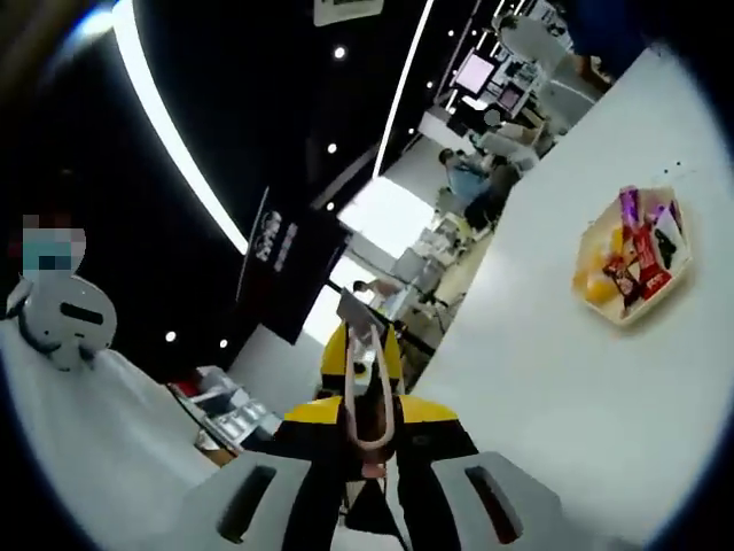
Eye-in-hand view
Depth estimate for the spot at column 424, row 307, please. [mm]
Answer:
2198 mm
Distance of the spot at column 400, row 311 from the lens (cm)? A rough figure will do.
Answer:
217 cm
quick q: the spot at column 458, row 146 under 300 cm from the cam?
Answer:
no
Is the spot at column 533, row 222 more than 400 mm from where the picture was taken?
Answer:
yes
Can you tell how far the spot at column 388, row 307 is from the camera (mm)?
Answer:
2674 mm
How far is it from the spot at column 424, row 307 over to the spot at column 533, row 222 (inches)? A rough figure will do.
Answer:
67 in
